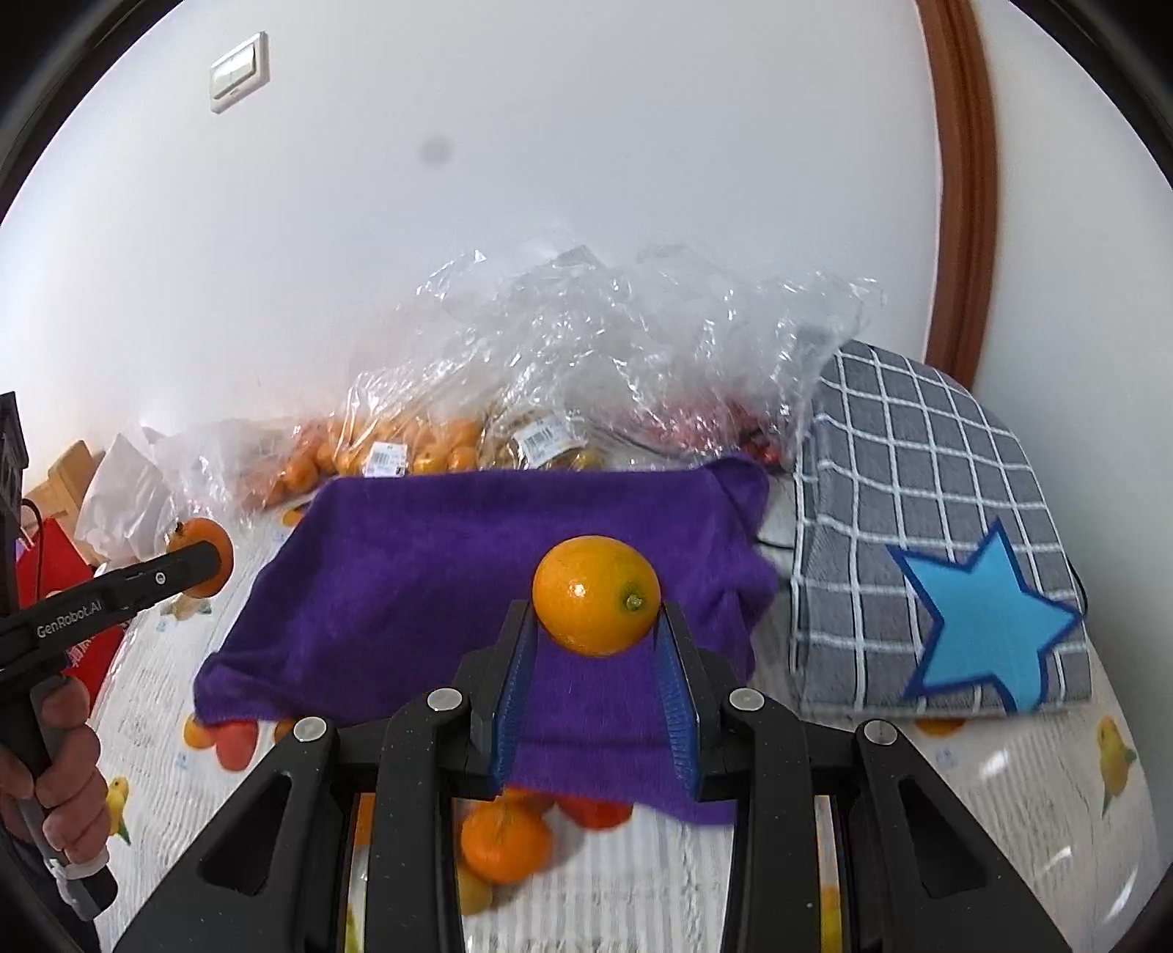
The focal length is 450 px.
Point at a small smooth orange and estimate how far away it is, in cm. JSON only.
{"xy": [596, 594], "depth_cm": 10.9}
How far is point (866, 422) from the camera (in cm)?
30.7
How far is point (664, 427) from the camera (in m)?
0.363
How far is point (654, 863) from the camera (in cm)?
15.7
